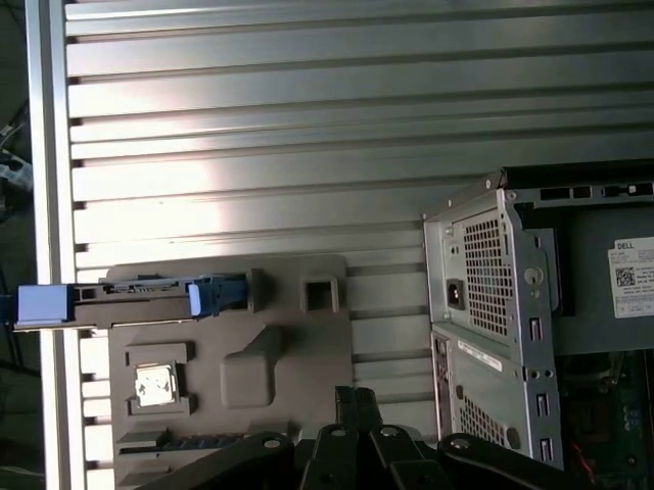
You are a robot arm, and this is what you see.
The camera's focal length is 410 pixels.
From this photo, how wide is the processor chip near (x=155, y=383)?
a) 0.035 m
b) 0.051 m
a)
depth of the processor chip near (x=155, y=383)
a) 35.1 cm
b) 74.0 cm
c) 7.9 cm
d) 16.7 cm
a)
